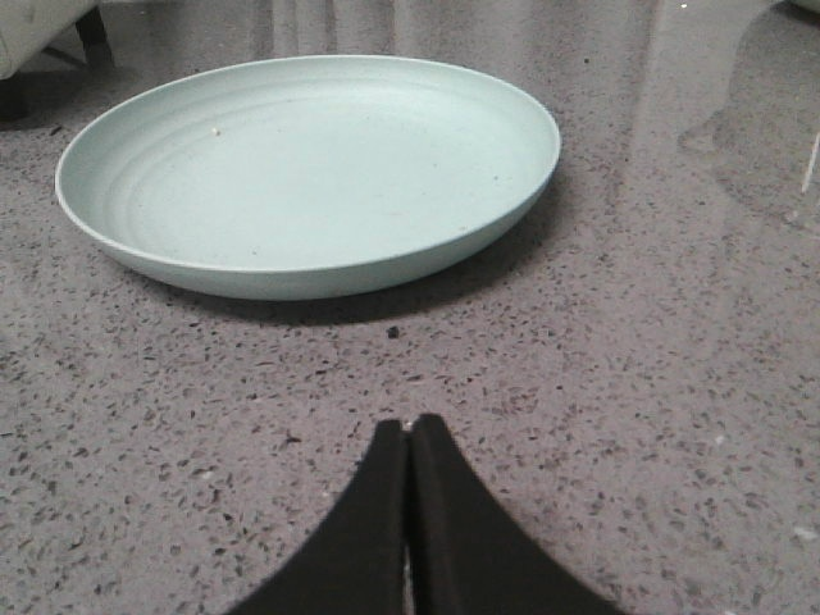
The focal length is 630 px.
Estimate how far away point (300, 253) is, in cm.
23.8
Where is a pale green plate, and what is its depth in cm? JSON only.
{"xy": [306, 165], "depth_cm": 29.4}
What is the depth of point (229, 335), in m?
0.206
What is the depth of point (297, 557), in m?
0.072
